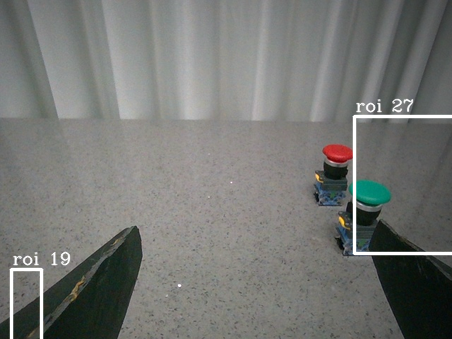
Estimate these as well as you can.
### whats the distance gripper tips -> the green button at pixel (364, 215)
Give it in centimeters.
The gap is 21.4 cm.

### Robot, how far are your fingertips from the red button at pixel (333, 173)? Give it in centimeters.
About 28.6 cm straight-line.

